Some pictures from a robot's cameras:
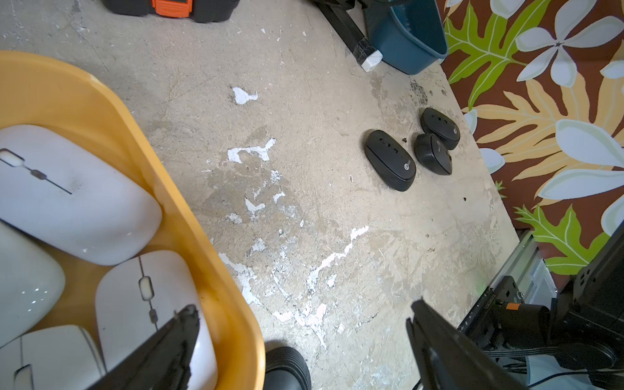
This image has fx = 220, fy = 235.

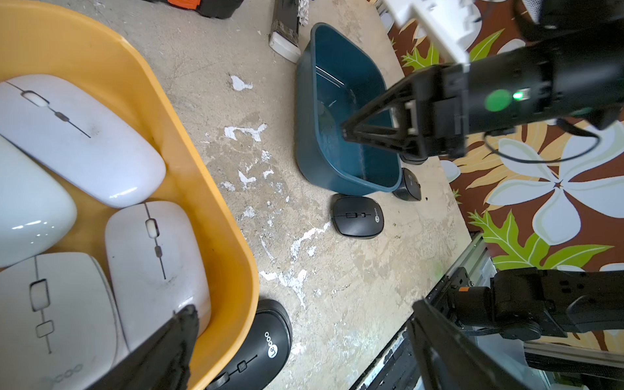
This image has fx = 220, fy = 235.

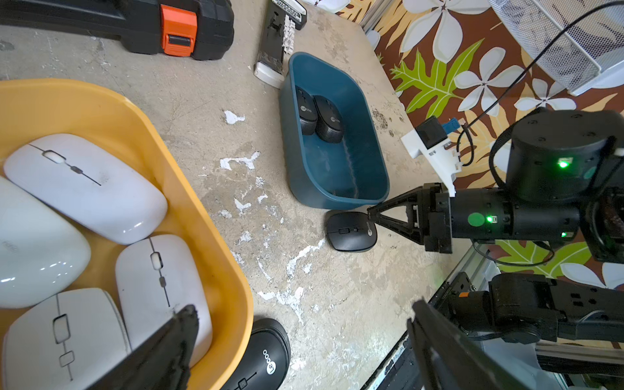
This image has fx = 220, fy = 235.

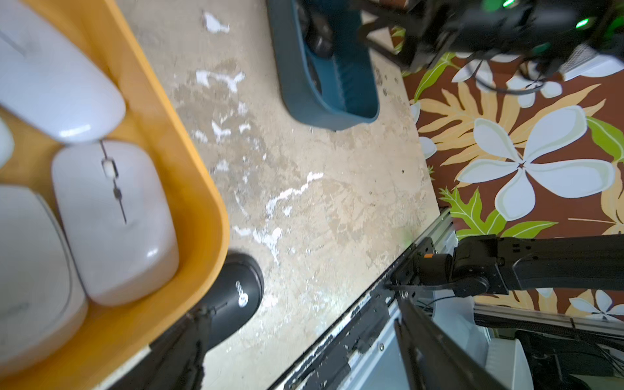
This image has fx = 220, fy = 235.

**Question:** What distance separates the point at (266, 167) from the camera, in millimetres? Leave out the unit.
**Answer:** 270

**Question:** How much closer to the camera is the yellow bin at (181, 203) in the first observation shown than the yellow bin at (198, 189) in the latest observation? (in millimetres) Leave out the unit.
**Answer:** 24

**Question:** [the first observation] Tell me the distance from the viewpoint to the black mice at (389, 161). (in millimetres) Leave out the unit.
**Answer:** 319

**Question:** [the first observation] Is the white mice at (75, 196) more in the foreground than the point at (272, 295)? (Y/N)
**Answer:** Y.

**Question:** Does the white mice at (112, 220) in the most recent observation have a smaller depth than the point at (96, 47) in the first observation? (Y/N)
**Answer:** Y.

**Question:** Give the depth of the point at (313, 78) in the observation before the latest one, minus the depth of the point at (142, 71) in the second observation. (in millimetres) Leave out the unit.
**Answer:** 236

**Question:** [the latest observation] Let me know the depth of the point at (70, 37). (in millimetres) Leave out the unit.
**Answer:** 164

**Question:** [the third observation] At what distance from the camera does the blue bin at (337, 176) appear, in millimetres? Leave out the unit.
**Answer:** 394

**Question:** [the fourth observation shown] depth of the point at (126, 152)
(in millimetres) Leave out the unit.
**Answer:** 164

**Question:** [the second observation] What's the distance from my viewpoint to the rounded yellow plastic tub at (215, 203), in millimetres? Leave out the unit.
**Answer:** 166

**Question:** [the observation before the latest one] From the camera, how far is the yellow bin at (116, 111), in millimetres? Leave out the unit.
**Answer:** 188

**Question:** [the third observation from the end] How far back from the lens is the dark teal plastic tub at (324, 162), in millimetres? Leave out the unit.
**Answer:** 254

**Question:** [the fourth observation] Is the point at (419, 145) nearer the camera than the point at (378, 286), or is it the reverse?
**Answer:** point at (378, 286)

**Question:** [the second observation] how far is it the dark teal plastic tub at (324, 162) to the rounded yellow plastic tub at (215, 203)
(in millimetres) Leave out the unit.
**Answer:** 131

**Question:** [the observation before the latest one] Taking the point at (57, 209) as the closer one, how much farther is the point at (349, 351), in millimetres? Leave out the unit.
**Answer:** 123

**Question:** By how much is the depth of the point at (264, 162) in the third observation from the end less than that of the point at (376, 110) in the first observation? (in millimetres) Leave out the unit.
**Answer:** 100

